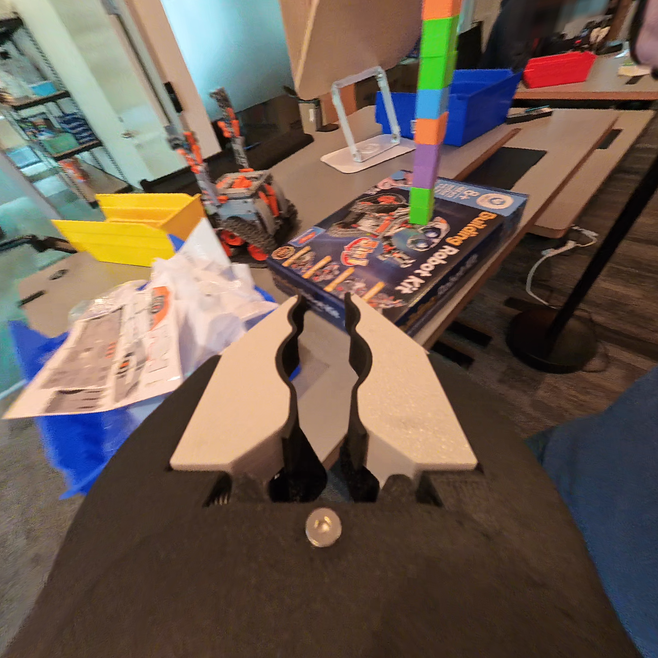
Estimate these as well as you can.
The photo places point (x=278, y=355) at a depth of 4 in.
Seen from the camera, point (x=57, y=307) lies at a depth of 21 in.
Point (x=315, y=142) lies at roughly 36 in from the camera.
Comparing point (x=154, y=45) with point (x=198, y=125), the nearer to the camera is point (x=154, y=45).
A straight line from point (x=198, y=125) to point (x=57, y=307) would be 79 in long.
